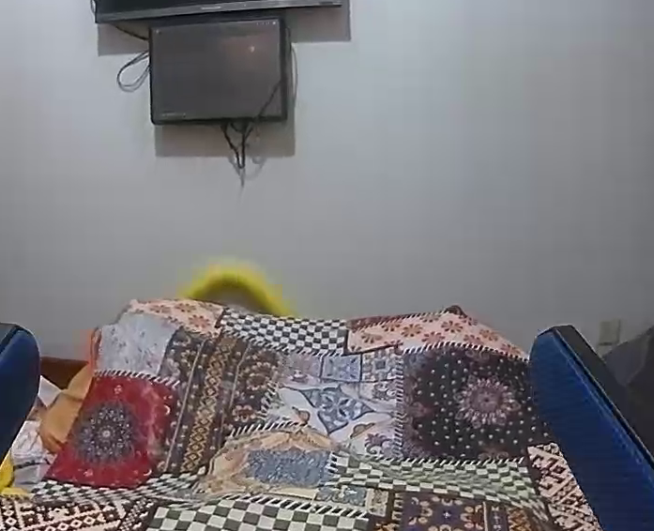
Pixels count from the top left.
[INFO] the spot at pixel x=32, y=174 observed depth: 1.68 meters
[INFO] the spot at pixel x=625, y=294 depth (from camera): 1.75 meters
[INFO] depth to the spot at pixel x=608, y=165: 1.64 meters
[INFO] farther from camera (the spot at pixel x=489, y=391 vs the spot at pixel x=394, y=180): the spot at pixel x=394, y=180
